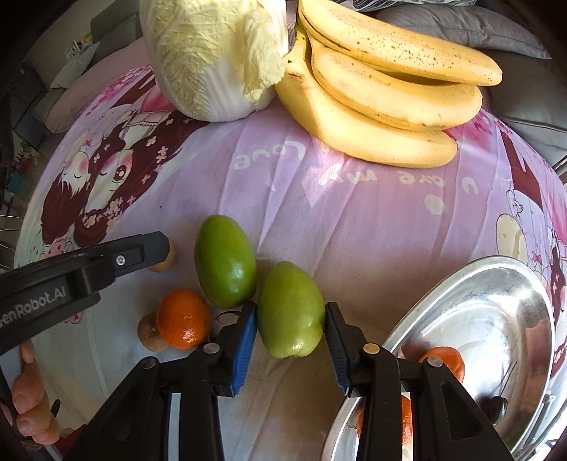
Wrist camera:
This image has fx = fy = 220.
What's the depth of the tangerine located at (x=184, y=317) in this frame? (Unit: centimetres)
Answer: 10.8 cm, roughly.
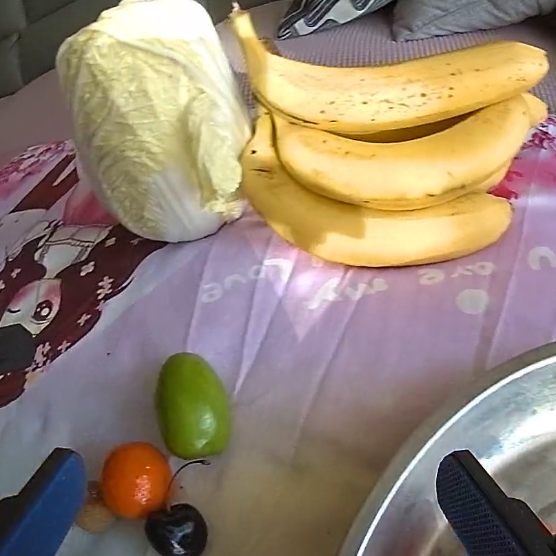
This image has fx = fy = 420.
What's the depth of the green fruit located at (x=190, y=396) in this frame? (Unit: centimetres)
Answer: 19.2 cm, roughly.
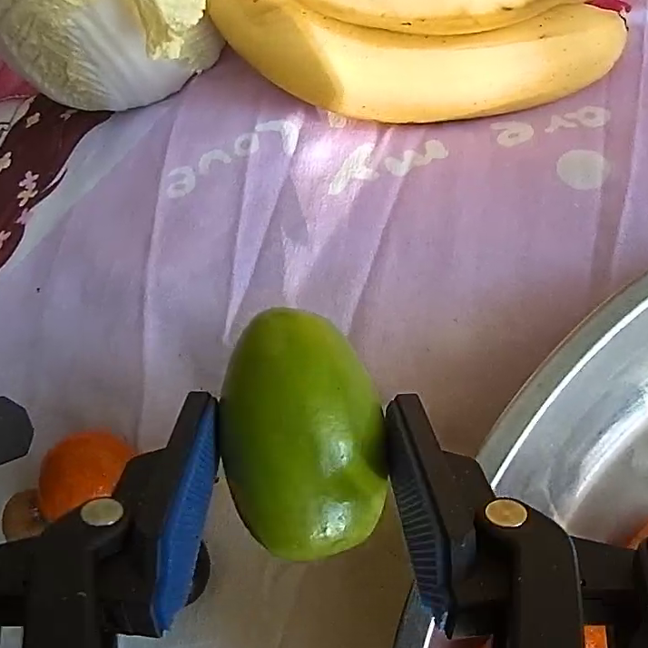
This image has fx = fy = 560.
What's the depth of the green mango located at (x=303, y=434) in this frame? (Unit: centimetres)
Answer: 10.4 cm, roughly.
